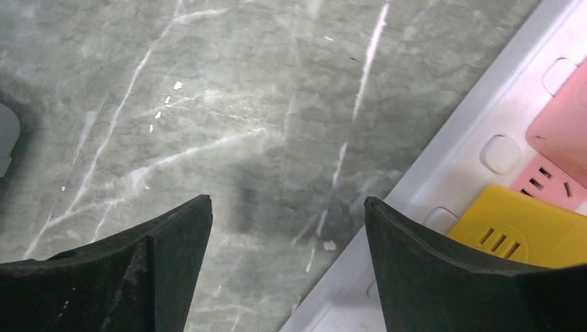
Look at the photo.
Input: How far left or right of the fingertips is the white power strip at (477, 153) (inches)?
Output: Should be 3.6 in right.
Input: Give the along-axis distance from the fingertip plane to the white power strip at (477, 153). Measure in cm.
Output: The white power strip at (477, 153) is 1.3 cm ahead.
